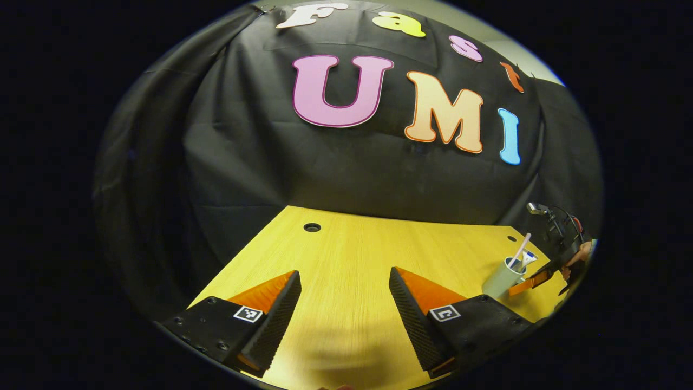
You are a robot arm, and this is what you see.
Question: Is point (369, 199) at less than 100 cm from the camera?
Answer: Yep

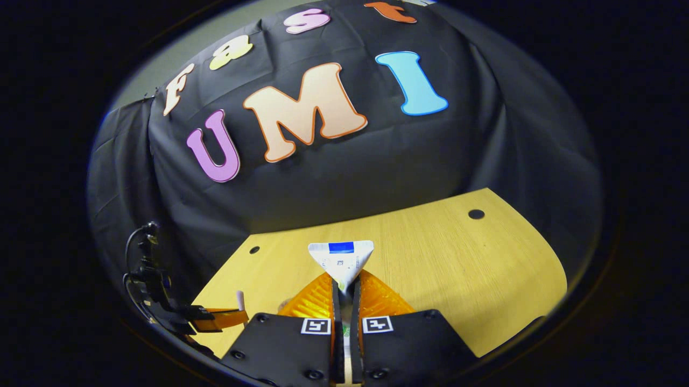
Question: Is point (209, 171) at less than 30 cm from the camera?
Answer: Nope

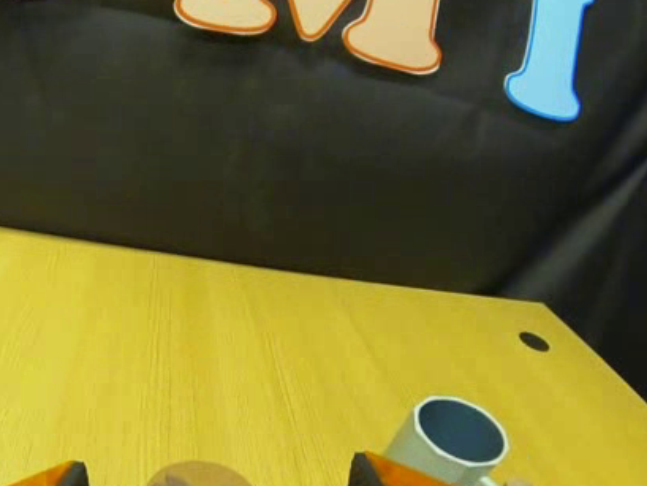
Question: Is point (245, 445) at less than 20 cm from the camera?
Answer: Nope

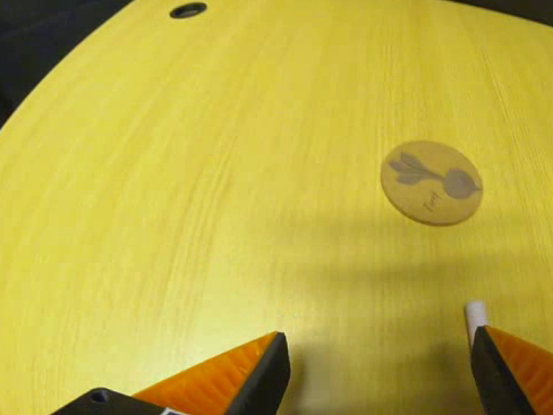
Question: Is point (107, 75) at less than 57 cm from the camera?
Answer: Yep

